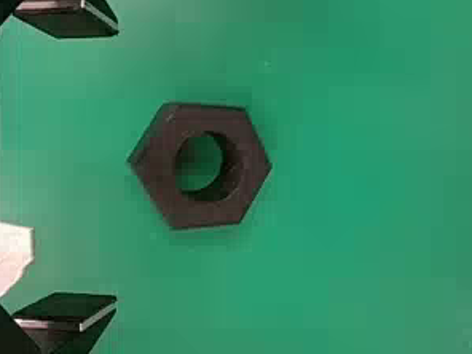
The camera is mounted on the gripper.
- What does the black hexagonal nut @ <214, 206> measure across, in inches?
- Approx. 3.8 inches
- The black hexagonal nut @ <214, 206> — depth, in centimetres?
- Approx. 24.8 centimetres
